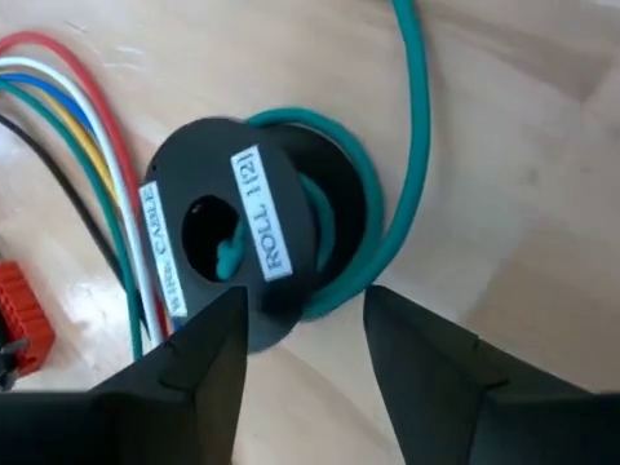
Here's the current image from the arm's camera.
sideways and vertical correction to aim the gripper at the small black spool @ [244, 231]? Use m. left 0.017, up 0.014
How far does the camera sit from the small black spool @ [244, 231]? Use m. 0.115
